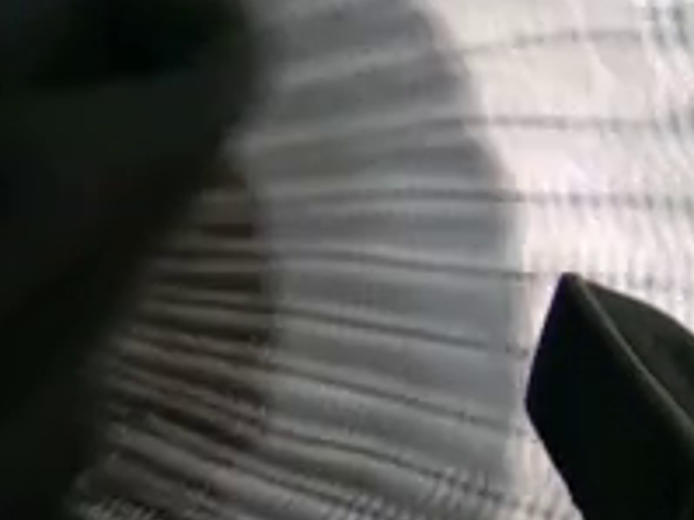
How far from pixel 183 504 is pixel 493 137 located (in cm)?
26.0

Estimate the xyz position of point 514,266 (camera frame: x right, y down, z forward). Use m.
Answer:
(0.067, 0.004, 0.525)

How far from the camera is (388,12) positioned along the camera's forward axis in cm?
48.1

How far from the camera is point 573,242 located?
50.3 centimetres

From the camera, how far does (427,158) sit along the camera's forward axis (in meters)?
0.525

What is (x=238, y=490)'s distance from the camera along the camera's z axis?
60.5 centimetres

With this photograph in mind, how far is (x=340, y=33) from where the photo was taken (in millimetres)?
500

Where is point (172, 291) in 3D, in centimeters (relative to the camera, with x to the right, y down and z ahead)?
(-9.8, 1.7, 63.9)

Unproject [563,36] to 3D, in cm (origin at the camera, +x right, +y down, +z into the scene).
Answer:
(7.2, -7.9, 44.7)

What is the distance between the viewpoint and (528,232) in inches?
20.25

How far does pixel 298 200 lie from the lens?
23.35 inches

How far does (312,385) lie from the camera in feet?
1.973

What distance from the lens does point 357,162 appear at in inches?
21.65
